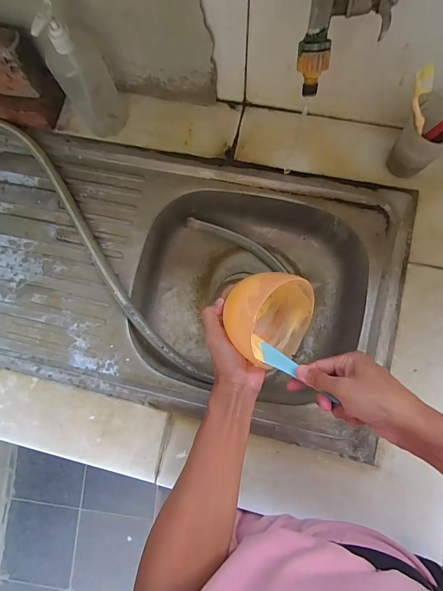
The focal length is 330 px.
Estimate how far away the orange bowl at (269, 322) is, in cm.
39.6
